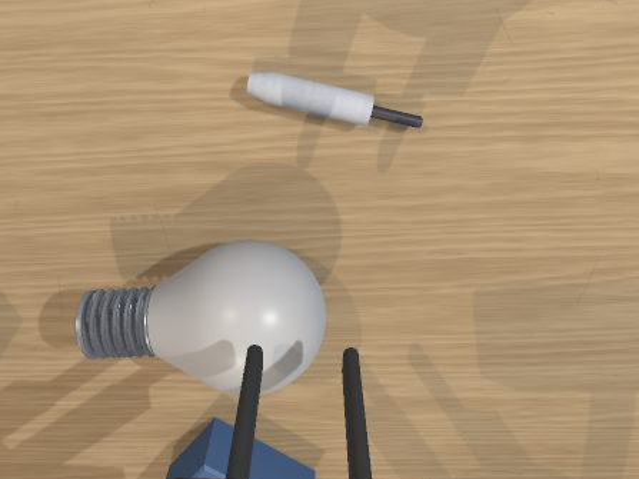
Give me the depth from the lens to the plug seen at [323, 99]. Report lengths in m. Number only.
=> 0.174
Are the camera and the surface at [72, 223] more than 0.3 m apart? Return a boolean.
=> False
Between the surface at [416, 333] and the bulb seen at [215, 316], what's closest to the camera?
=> bulb seen at [215, 316]
